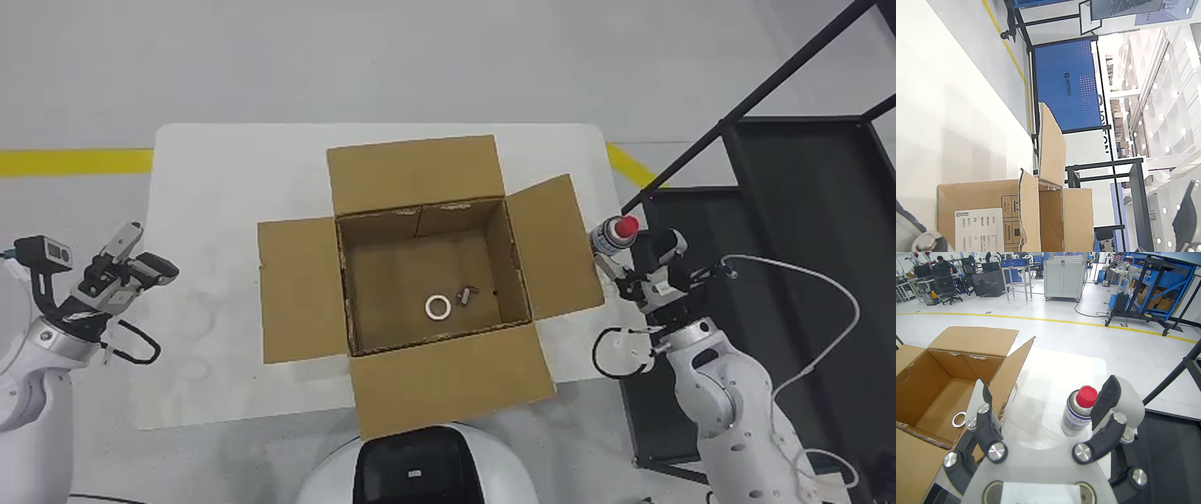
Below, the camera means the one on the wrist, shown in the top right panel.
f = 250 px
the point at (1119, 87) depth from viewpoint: 565 cm.
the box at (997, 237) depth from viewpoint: 34 cm.
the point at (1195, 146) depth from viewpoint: 503 cm.
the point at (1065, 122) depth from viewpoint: 365 cm.
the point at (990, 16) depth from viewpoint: 268 cm.
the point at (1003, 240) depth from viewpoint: 34 cm.
